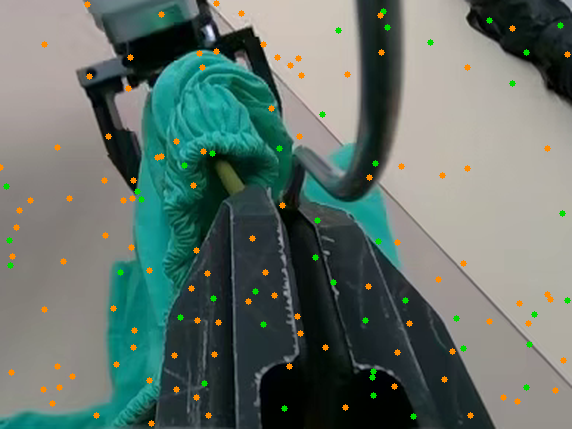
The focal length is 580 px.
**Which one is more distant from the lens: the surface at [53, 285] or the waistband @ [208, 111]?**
surface at [53, 285]

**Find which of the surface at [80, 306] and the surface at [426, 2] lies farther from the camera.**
surface at [426, 2]

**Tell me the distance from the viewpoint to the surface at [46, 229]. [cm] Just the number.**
35.5

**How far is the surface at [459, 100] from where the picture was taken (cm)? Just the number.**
54.1

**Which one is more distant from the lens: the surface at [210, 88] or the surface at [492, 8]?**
surface at [492, 8]

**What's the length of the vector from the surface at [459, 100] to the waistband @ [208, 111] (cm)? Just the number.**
46.0

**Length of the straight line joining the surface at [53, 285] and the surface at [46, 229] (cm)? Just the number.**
4.3

